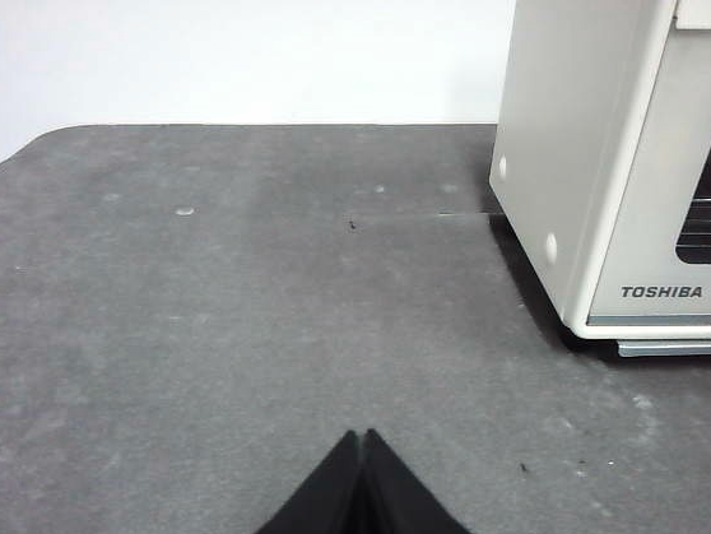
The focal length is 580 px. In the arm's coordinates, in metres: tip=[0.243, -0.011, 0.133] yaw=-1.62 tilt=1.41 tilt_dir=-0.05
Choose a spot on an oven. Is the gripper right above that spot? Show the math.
Oven: at (633, 166)
Spot straight below the gripper: below the image
Offset right in the image: about 0.117 m
Offset up in the image: about 0.154 m
Image right, in the arm's axes = (cos(yaw), sin(yaw)) = (cos(-1.62), sin(-1.62)) = (-0.049, -0.999)
Image up, in the arm's axes = (-sin(yaw), cos(yaw)) = (0.999, -0.049)
Move = offset right * image right + offset up * image up = 0.117 * (-0.049, -0.999) + 0.154 * (0.999, -0.049) = (0.148, -0.124) m
New position = tip + move = (0.243, -0.011) + (0.148, -0.124) = (0.391, -0.135) m
Length of the move = sqrt(0.148^2 + (-0.124)^2) = 0.193 m
Lined up (within 0.02 m)? 0.193 >= 0.02, so no
